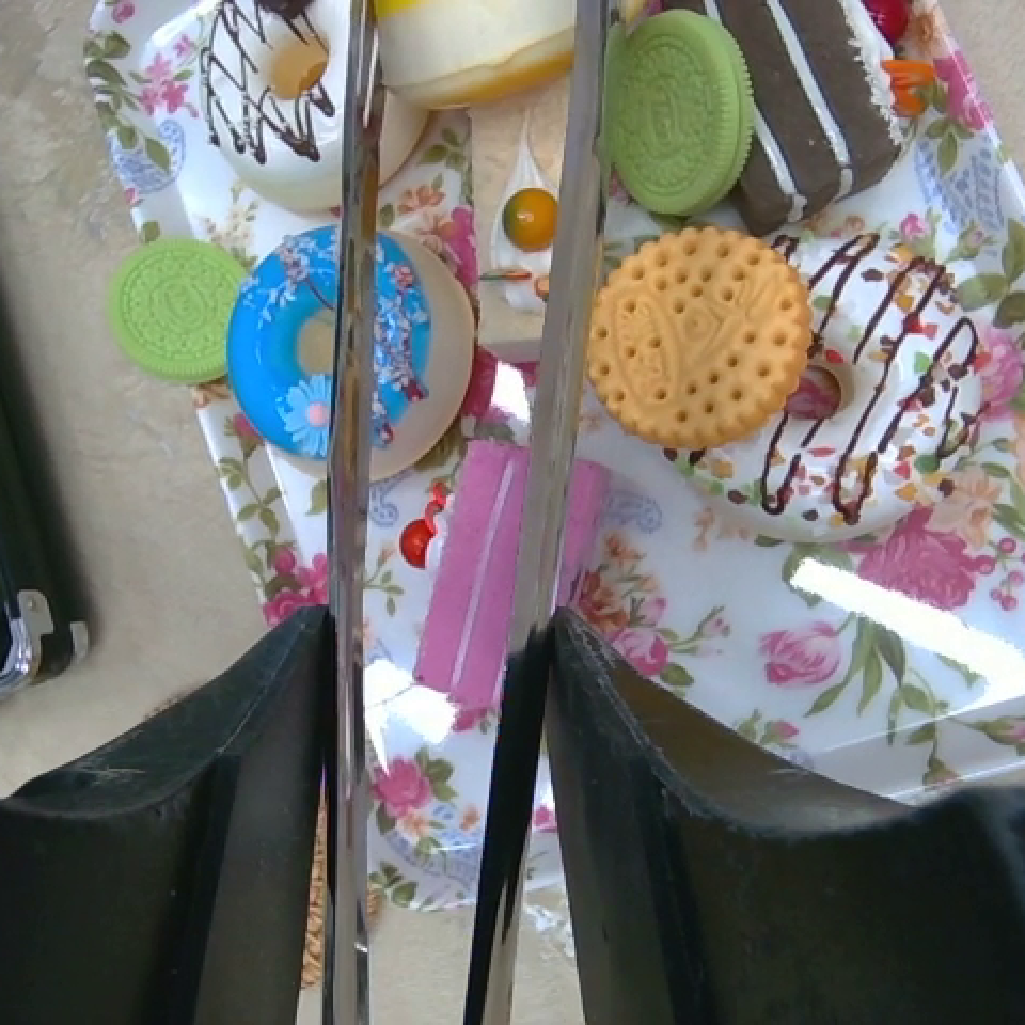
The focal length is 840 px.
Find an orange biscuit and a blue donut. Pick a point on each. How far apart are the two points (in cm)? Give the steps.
Orange biscuit: pixel (701, 336), depth ~ 17.6 cm
Blue donut: pixel (289, 289), depth ~ 21.9 cm
Gap across the image ~ 9.7 cm
Depth gap = 21.9 - 17.6 = 4.3 cm
Total distance = sqrt(gap across the image**2 + depth gap**2) = sqrt(9.7**2 + 4.3**2) = 10.6 cm
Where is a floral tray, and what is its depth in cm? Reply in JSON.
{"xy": [953, 660], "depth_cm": 19.9}
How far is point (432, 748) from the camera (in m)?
0.24
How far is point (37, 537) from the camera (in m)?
0.27
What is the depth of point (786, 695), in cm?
21.1
